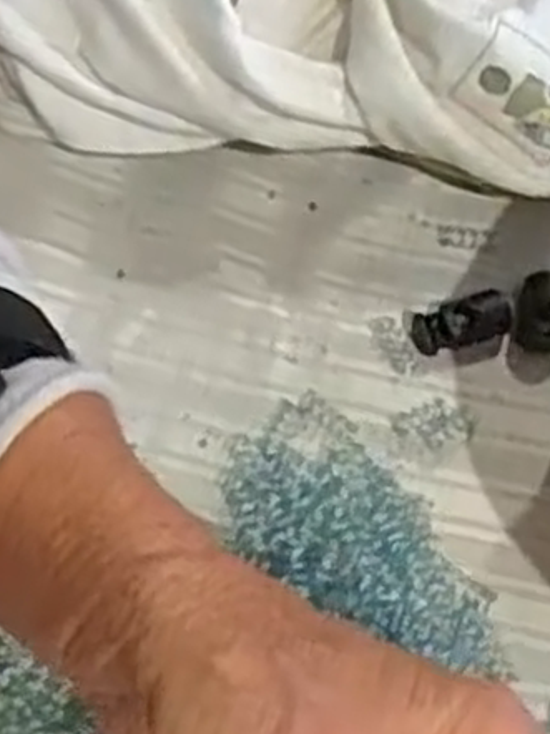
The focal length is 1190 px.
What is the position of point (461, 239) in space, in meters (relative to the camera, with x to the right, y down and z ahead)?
(0.056, -0.038, 0.358)

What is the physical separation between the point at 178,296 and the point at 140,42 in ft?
0.24

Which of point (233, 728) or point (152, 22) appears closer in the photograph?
point (233, 728)

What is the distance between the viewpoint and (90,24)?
323mm

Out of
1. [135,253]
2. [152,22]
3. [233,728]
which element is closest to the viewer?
[233,728]

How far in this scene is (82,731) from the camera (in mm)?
307

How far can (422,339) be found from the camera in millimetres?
343

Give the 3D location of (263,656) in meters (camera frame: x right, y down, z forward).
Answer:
(-0.002, 0.054, 0.227)

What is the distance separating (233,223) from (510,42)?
0.10 m

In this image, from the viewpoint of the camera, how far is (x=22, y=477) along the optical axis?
0.833ft

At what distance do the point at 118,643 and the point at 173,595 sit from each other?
0.01 metres

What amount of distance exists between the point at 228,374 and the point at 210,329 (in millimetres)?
15

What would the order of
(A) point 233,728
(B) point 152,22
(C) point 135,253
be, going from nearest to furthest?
(A) point 233,728 < (B) point 152,22 < (C) point 135,253

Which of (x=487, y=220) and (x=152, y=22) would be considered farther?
(x=487, y=220)

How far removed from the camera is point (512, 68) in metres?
0.32

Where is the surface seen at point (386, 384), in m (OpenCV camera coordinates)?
(0.032, 0.005, 0.342)

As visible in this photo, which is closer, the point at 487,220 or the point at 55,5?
the point at 55,5

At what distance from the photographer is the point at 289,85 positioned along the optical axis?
1.068 ft

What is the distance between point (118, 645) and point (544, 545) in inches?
5.51

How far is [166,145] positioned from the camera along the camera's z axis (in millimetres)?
343

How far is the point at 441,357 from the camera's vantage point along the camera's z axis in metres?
0.34

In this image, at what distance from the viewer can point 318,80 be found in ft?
1.09

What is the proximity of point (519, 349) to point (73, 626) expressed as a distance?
159 mm
